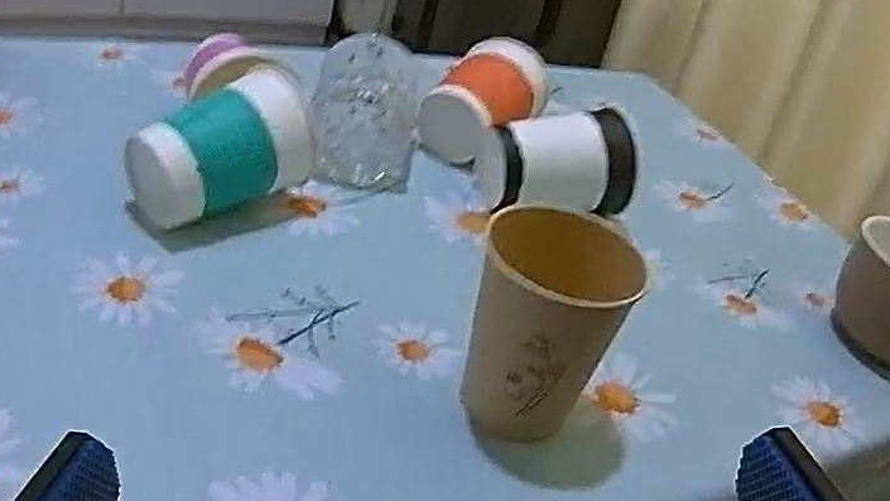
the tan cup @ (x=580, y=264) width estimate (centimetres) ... 5.7
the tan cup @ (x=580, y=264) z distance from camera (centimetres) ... 34.1
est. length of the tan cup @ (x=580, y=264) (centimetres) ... 10.2
